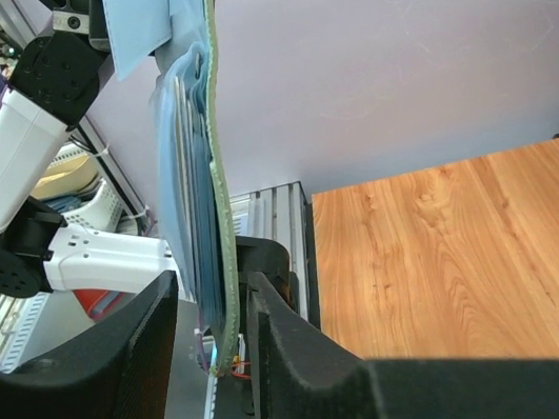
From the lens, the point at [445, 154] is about 76 centimetres away.
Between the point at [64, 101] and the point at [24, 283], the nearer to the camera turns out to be the point at [64, 101].
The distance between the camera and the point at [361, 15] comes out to 62 centimetres.
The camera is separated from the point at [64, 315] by 71 centimetres.
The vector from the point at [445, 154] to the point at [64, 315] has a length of 67 centimetres.
